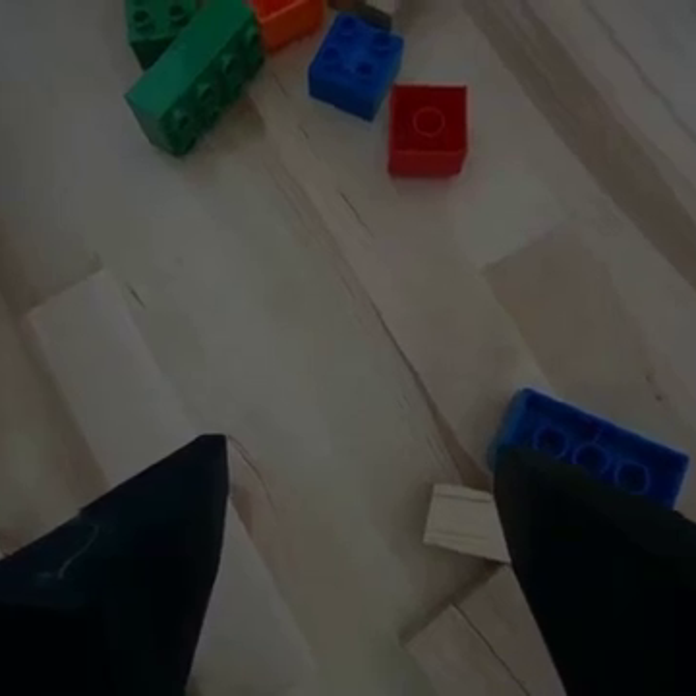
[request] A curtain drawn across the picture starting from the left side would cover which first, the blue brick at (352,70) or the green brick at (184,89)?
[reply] the green brick
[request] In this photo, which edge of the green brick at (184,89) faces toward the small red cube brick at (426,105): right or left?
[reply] right
